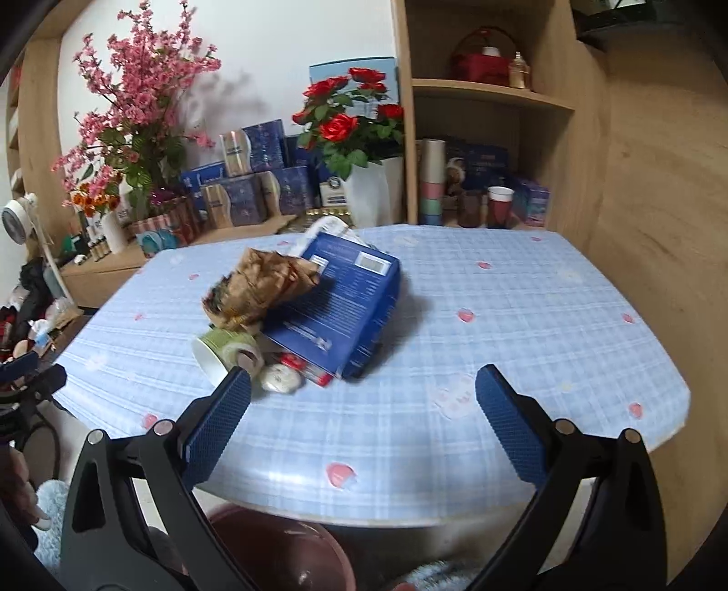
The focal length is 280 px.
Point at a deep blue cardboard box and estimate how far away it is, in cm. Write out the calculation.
Location: (332, 327)
Edges: (306, 360), (364, 246)
Apparent size = √((364 - 306)² + (360 - 246)²) = 128 px
Actual size ≈ 14.9 cm
Distance = focal length × actual size / apparent size = 280 × 14.9 / 128 = 32.6 cm
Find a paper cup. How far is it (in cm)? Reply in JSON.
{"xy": [218, 352], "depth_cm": 25.2}
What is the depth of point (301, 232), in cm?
67.5
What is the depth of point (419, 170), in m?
0.617
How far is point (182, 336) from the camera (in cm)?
38.5
